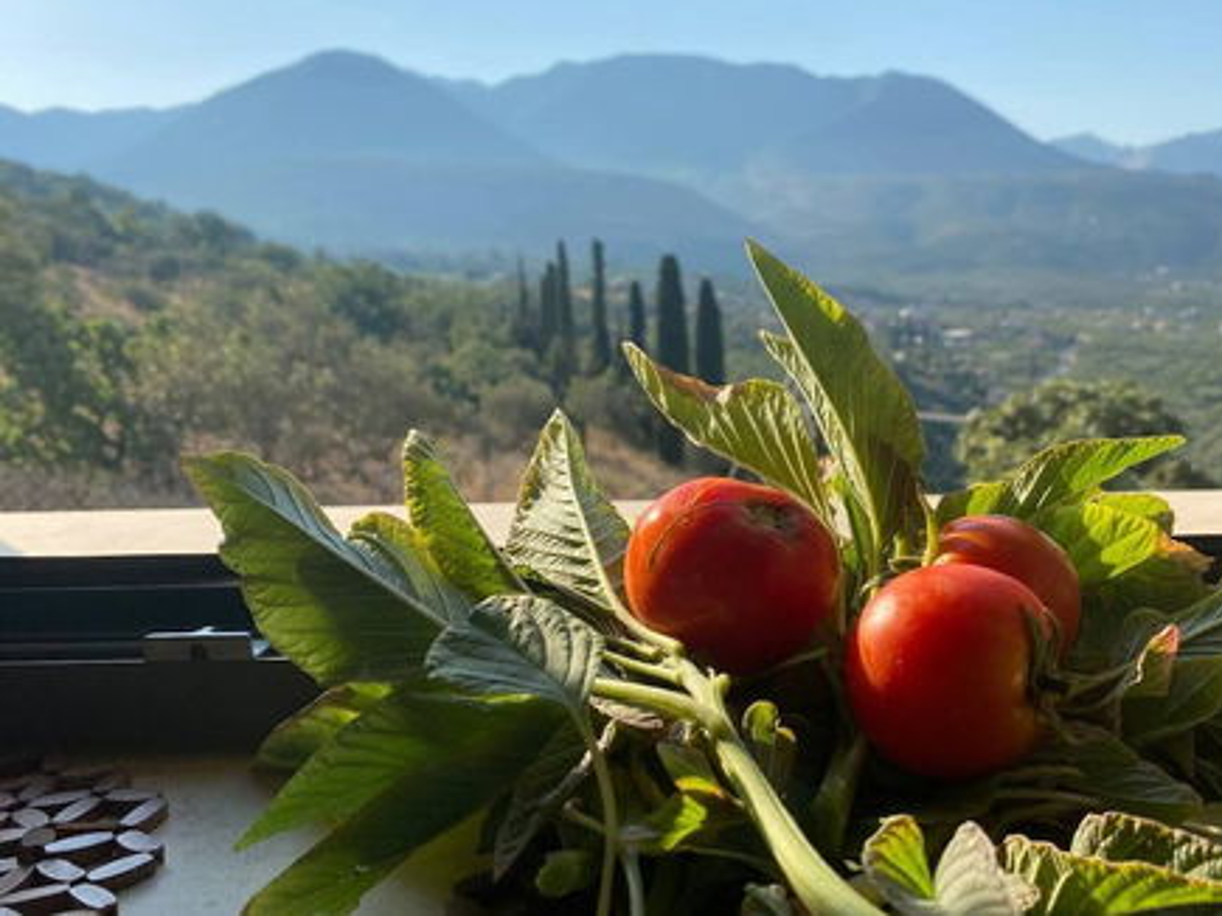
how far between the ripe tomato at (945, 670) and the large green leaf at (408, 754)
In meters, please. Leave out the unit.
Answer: 0.173
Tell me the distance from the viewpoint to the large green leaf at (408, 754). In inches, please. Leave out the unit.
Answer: 25.6
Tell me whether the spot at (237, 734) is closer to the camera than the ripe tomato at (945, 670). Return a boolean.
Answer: False
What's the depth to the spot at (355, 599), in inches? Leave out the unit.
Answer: 26.7
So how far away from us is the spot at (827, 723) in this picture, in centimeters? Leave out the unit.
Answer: 67.8
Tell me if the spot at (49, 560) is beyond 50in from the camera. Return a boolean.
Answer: False
